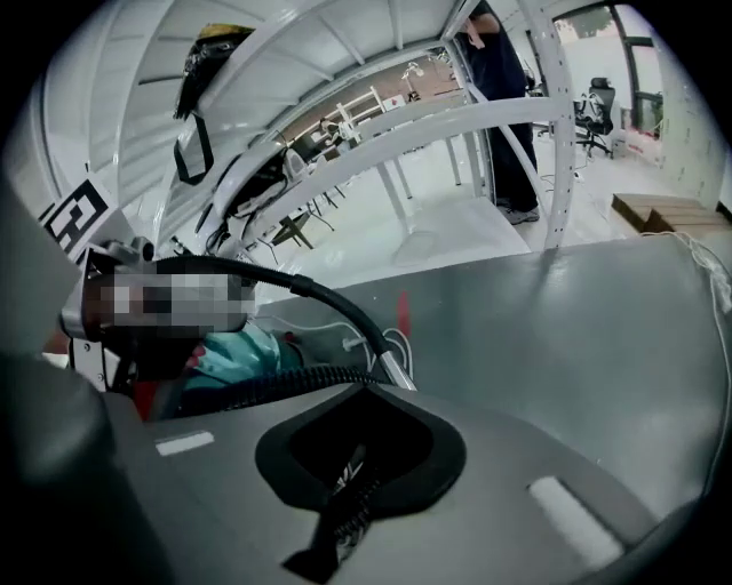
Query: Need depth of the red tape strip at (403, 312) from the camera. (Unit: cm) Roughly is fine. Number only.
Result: 44
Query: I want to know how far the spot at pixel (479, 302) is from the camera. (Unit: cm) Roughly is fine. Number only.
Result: 36
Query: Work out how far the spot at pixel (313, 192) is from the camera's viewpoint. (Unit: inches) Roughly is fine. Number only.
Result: 15
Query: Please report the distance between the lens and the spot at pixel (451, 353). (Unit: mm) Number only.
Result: 325
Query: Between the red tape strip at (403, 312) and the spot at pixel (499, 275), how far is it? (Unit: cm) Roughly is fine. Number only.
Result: 27
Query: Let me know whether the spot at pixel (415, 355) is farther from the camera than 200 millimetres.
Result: Yes.
